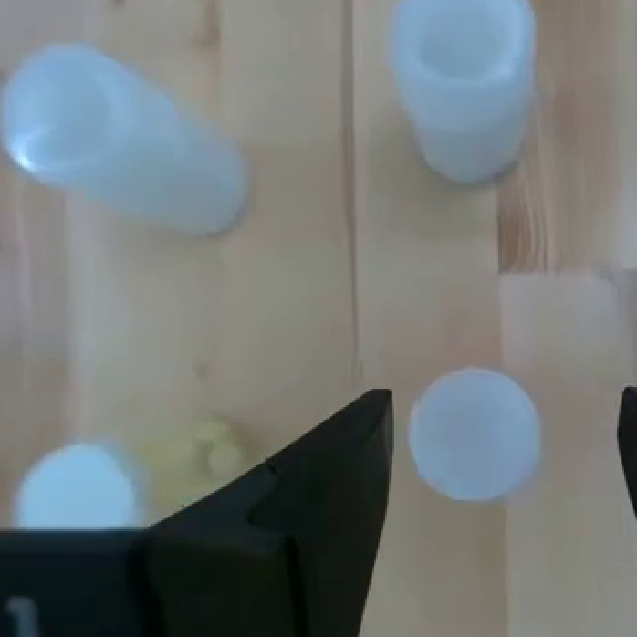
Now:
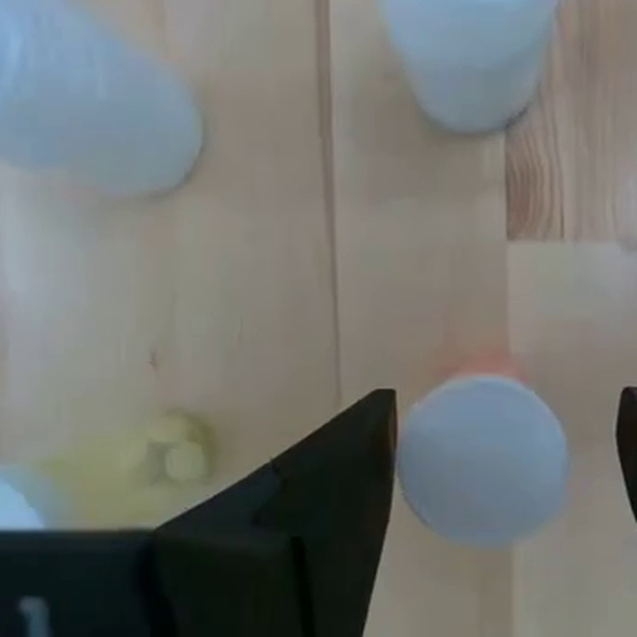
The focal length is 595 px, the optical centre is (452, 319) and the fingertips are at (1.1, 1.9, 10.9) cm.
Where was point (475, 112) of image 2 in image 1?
[469, 167]
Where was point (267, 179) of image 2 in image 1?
[300, 222]
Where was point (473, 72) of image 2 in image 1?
[468, 138]
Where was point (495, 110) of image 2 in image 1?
[485, 166]
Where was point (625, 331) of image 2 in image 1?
[602, 346]
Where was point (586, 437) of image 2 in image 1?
[571, 436]
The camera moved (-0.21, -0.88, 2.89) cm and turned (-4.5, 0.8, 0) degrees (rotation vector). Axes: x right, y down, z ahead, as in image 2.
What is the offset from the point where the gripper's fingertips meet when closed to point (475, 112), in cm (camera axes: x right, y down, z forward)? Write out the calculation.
Same point in image 1: (469, 167)
Lens distortion: small, but the parallax is too slight for a reliable depth
Estimated depth ≈ 13.2 cm
Right of the camera = (x - centre x) * depth / focal length = (475 - 452) * 13.2 / 595 = 0.5 cm
Down from the camera = (y - centre y) * depth / focal length = (112 - 319) * 13.2 / 595 = -4.6 cm
Offset = (right, down, depth) - fingertips = (0.5, -4.6, 13.2) - (1.1, 1.9, 10.9) = (-0.6, -6.5, 2.3) cm
If I closed now, would that point be between the fingertips? no
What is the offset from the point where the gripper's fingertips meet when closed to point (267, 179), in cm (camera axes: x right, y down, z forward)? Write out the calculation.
Same point in image 1: (300, 222)
Lens distortion: small
Without the rotation = (300, 222) rotated by (4.5, -0.8, 0) degrees = (289, 173)
Parallax in x = 289 - 267 = 22 px
Pixels from centre = 289 - 452 = -163 px
Depth = (focal length * move right - pixels from centre * move ahead) / parallax = (595 * (-0.21) - (-163) * 2.89) / 22 = (-124.95 - (-471.07)) / 22 = 346.12 / 22 = 15.7 cm
Right of the camera = (x - centre x) * depth / focal length = (267 - 452) * 15.7 / 595 = -4.9 cm
Down from the camera = (y - centre y) * depth / focal length = (179 - 319) * 15.7 / 595 = -3.7 cm
Offset = (right, down, depth) - fingertips = (-4.9, -3.7, 15.7) - (1.1, 1.9, 10.9) = (-6.0, -5.6, 4.8) cm
If I closed now, would that point be between the fingertips? no
